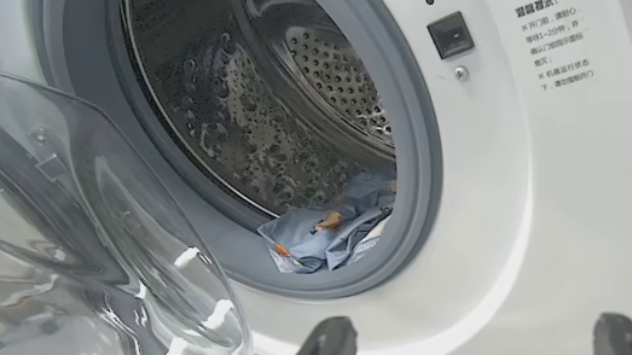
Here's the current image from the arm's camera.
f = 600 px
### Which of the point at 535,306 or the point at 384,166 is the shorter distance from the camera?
The point at 535,306

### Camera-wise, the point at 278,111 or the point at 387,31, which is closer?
The point at 387,31

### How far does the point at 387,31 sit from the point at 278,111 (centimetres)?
Approximately 48.3 centimeters

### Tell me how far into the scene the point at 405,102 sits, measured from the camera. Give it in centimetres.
Approximately 38.6 centimeters

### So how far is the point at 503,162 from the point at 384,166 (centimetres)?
Approximately 39.5 centimeters

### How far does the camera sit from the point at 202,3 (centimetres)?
Approximately 78.5 centimeters

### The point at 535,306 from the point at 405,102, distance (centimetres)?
Approximately 17.0 centimeters

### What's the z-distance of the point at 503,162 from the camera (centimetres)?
Approximately 37.3 centimeters

